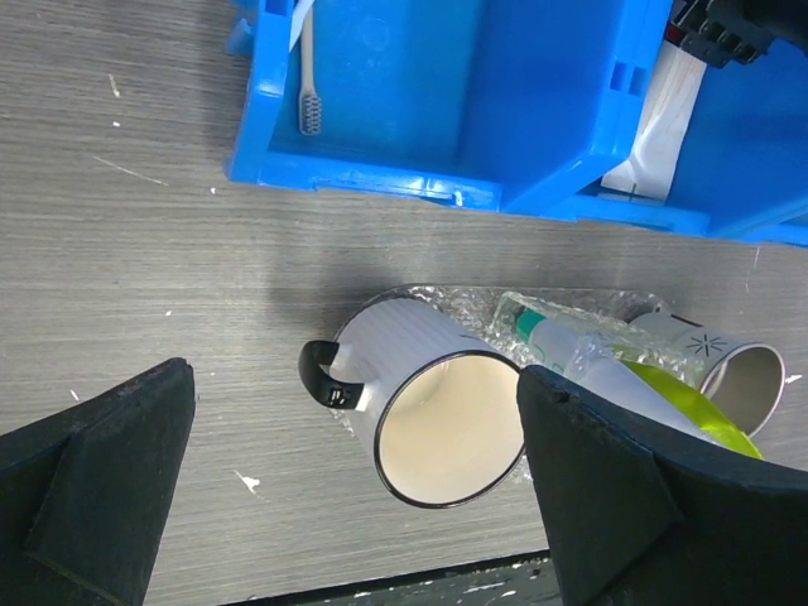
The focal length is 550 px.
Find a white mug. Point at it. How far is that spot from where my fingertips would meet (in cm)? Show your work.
Where the fingertips would meet: at (354, 372), depth ≈ 14.9 cm
White mug: at (439, 398), depth ≈ 35.4 cm
Forward = object depth − fingertip depth = 35.4 − 14.9 = 20.5 cm
Right of the fingertips ≈ 5.2 cm
Down from the fingertips ≈ 4.1 cm
Straight-line distance = √(forward² + right² + down²) = √(20.5² + 5.2² + 4.1²) = 21.5 cm
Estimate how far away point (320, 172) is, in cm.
26.0
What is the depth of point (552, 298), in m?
0.386
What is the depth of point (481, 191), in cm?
28.0
